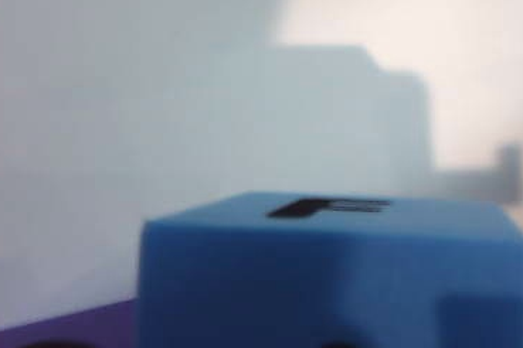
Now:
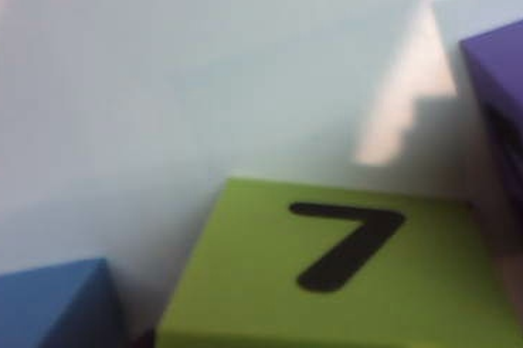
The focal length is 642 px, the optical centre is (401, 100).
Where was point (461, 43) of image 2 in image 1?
out of view
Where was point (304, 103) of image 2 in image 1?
[457, 113]
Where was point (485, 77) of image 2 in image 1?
out of view
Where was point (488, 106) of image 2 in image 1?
out of view
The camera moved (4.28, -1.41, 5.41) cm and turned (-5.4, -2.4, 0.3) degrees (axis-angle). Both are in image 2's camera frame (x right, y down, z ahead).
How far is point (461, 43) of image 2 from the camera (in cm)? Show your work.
Same point in image 1: out of view, so can't triangulate
Estimated depth ≈ 12.6 cm
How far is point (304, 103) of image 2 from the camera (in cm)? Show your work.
Same point in image 1: (457, 113)
Lens distortion: small
Corrected for the turn = (457, 113) rotated by (5.4, 2.4, -0.3) degrees = (484, 52)
Shift in x = 484 − 304 = 180 px
Pixels from centre = 484 − 401 = 83 px
Depth = (focal length × move right − pixels from centre × move ahead) ÷ shift = (642 × 4.28 − 83 × 5.41) ÷ 180 = (2747.76 − 449.03) ÷ 180 = 2298.73 ÷ 180 = 12.8 cm
